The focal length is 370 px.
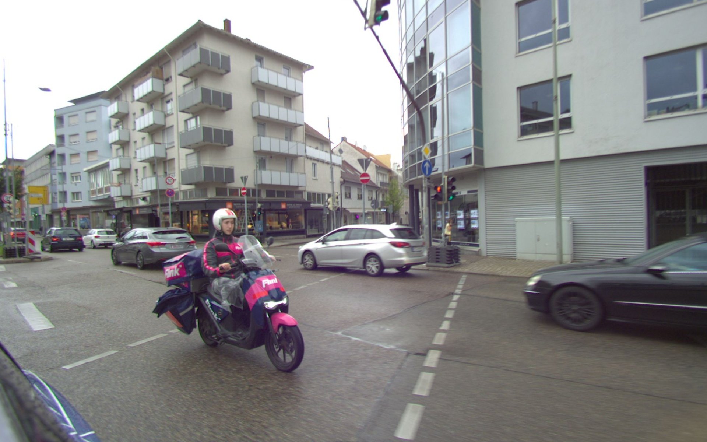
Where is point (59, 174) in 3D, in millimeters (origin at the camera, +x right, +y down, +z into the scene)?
(-43805, -6742, 55848)

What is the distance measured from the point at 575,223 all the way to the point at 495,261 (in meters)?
2.88

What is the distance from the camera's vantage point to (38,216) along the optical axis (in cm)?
6858

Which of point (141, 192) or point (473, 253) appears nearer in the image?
point (473, 253)

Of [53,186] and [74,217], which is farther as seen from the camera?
[53,186]

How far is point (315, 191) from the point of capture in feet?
122

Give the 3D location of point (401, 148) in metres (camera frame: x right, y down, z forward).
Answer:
(3.28, -4.24, 22.35)

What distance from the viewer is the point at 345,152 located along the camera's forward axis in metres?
56.4

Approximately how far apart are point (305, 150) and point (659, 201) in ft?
86.7

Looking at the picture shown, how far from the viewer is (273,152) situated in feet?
103

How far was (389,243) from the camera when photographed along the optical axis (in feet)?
33.5

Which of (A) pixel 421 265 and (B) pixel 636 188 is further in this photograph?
(B) pixel 636 188

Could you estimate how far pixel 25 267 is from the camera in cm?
1551

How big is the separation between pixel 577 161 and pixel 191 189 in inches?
1065

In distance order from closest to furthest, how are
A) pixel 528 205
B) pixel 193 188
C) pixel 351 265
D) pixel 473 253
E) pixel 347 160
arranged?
pixel 351 265 → pixel 528 205 → pixel 473 253 → pixel 193 188 → pixel 347 160

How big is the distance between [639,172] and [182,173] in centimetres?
2801

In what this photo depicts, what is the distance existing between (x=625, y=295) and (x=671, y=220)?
39.1 feet

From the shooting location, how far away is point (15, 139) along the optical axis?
18.1 metres

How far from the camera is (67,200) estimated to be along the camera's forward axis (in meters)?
57.0

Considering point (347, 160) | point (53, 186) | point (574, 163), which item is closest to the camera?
point (574, 163)

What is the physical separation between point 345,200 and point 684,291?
4036 cm

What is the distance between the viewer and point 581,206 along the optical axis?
40.6ft

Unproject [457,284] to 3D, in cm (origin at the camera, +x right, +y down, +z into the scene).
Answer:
(275, 158, 921)
